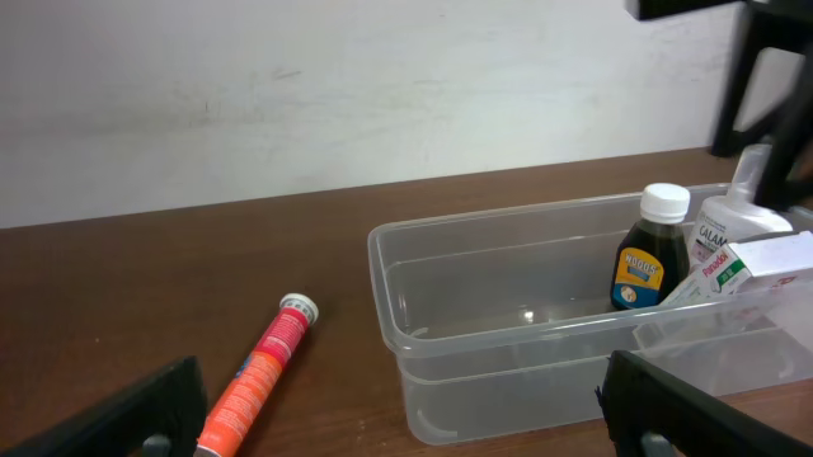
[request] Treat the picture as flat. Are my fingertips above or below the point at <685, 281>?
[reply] The fingertips appear below the point at <685, 281> in the picture.
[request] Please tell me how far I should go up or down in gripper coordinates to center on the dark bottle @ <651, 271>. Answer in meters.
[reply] The up/down offset of the dark bottle @ <651, 271> from the tool axis, in gripper coordinates, is 0.096 m down.
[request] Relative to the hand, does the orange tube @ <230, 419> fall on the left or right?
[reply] The orange tube @ <230, 419>? left.
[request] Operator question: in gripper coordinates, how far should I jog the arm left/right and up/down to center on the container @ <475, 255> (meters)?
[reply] The sideways and vertical offset from the gripper's axis to the container @ <475, 255> is 0.055 m to the right and 0.094 m down.
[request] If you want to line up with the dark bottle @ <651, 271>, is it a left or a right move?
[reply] Easy: right.
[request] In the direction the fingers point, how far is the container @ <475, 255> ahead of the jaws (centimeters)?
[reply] Roughly 22.2 cm ahead of the tips.
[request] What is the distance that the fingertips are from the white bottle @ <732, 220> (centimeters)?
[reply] Distance is 32.1 cm.
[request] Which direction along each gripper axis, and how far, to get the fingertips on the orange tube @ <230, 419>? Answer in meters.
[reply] The hand-frame displacement from the fingertips to the orange tube @ <230, 419> is 0.112 m to the left, 0.150 m down and 0.109 m forward.
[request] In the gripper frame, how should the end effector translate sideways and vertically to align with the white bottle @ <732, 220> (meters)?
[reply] You'd move 0.241 m to the right and 0.055 m down.
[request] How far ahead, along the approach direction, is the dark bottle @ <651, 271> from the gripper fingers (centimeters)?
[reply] Approx. 20.2 cm.
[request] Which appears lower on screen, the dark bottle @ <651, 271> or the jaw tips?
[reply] The jaw tips are lower in the photo.
